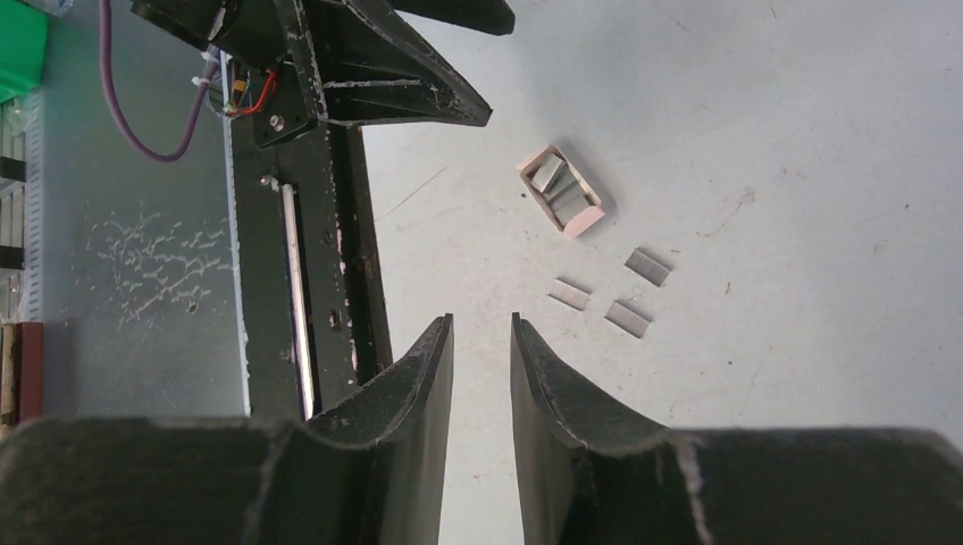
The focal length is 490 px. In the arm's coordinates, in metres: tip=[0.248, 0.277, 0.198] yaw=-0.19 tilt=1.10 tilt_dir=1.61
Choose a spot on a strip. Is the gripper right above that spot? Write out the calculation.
Strip: pixel (620, 315)
Going straight down, the gripper lands at: (598, 340)
Gap right in the image ≈ 0.014 m
Gap up in the image ≈ 0.015 m
Image right, in the arm's axes = (cos(yaw), sin(yaw)) = (cos(-0.19), sin(-0.19)) = (0.982, -0.189)
Image up, in the arm's axes = (-sin(yaw), cos(yaw)) = (0.189, 0.982)
Move = gap right × image right + gap up × image up = 0.014 × (0.982, -0.189) + 0.015 × (0.189, 0.982) = (0.017, 0.012) m
Goal = tip + move = (0.248, 0.277) + (0.017, 0.012) = (0.265, 0.289) m
Distance to move = √(0.017² + 0.012²) = 0.021 m
Lined up (within 0.02 m)? 0.021 ≥ 0.02, so no
